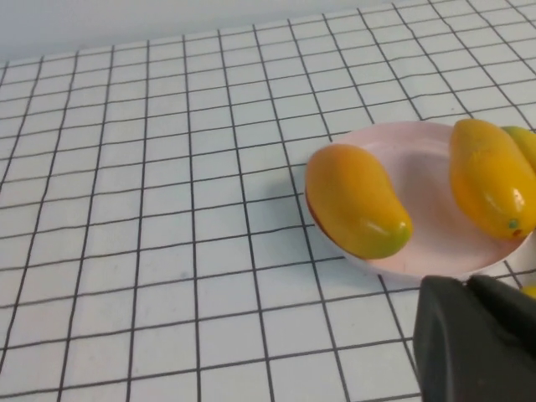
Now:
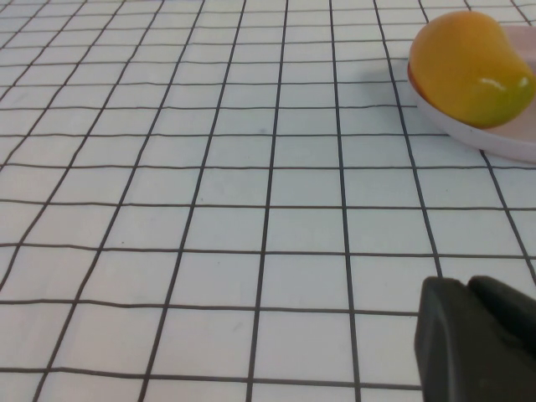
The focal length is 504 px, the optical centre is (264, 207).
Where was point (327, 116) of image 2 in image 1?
[242, 247]
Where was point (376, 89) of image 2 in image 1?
[281, 206]
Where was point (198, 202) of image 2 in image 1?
[133, 374]
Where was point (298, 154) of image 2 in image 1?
[220, 299]
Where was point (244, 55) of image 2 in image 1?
[155, 177]
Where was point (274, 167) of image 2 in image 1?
[199, 318]
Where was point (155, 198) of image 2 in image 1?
[93, 376]
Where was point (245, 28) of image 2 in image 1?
[152, 140]
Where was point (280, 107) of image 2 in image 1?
[197, 241]
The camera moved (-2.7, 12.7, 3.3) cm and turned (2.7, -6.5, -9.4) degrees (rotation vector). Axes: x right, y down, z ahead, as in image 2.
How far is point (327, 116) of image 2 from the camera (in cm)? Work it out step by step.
Same point in image 1: (242, 247)
Lens distortion: small
Without the rotation = (242, 247) rotated by (-2.7, 6.5, 9.4) degrees = (291, 272)
Disparity in y = 272 - 116 = 156 px
Pixels from centre = 272 - 207 = 65 px
Depth = (focal length * move down - pixels from centre * move ahead) / disparity = (504 * 12.7 - 65 * 3.3) / 156 = (6400.8 - 214.5) / 156 = 6186.3 / 156 = 39.7 cm
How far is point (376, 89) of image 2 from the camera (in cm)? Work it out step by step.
Same point in image 1: (281, 206)
Lens distortion: small
Without the rotation = (281, 206) rotated by (-2.7, 6.5, 9.4) degrees = (336, 237)
Disparity in y = 237 - 89 = 148 px
Pixels from centre = 237 - 207 = 30 px
Depth = (focal length * move down - pixels from centre * move ahead) / disparity = (504 * 12.7 - 30 * 3.3) / 148 = (6400.8 - 99) / 148 = 6301.8 / 148 = 42.6 cm
